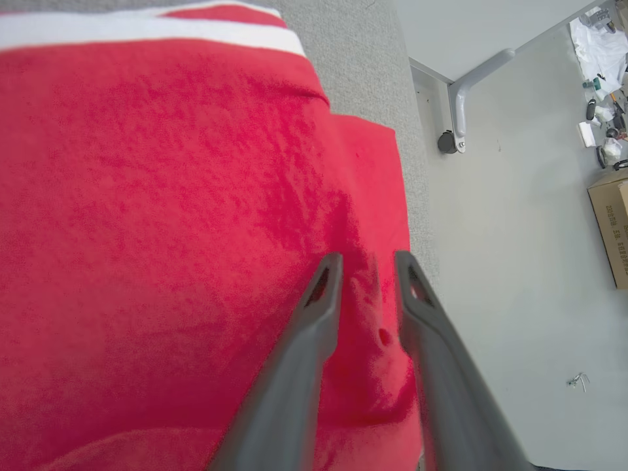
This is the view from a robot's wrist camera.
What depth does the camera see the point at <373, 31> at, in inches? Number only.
10.9
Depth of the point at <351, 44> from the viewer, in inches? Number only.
10.1
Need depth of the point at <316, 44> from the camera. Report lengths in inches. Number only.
9.2
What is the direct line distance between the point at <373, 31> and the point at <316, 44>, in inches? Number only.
3.0
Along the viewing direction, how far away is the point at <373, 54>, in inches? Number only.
10.6
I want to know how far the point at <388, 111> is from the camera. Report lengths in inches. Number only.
10.4
